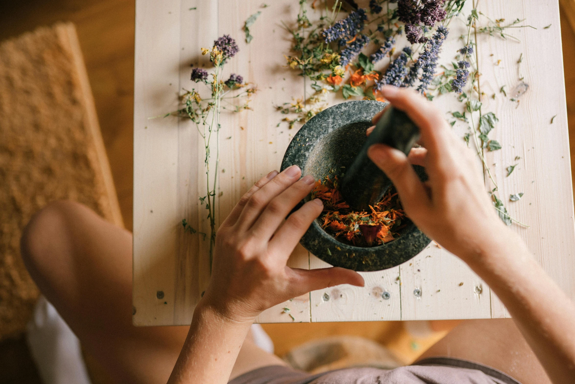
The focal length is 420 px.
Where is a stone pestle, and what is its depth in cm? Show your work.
Pixel: (366, 171)
Opposite edges: (350, 206), (404, 113)
Span in pixels = √((404 − 350)² + (206 − 113)²) = 108 px
True span ≈ 9.4 cm
Depth = focal length × true span ÷ span in pixels = 420 × 9.4 ÷ 108 = 36.6 cm
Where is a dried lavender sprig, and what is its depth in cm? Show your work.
Pixel: (431, 57)
Opposite edges: (419, 91), (441, 25)
Span in pixels = √((441 − 419)² + (91 − 25)²) = 70 px
True span ≈ 7.7 cm
Depth = focal length × true span ÷ span in pixels = 420 × 7.7 ÷ 70 = 46.2 cm
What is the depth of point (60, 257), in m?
0.585
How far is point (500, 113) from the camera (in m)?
0.500
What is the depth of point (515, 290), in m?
0.333
